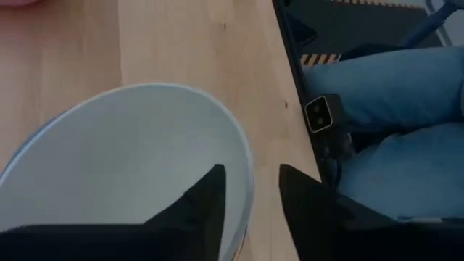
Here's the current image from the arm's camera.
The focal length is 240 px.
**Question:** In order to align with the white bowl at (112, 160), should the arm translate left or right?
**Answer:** Left.

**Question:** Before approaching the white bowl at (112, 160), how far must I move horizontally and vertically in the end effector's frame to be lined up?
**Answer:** 0.103 meters to the left, 0.025 meters down.

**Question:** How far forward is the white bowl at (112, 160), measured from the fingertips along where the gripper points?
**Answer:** 0.062 meters.

